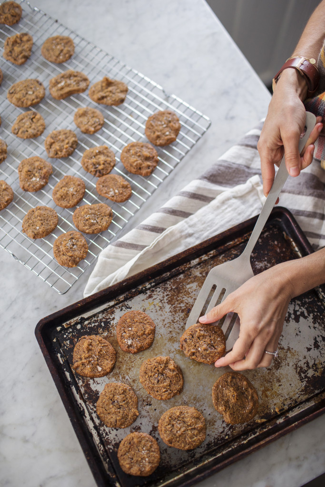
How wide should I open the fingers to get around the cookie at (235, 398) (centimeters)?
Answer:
7.1 centimeters
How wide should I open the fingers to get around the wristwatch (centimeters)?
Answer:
5.4 centimeters
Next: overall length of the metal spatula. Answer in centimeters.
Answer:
34.2 centimeters
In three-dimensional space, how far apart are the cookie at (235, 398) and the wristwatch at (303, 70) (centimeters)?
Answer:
45.7 centimeters
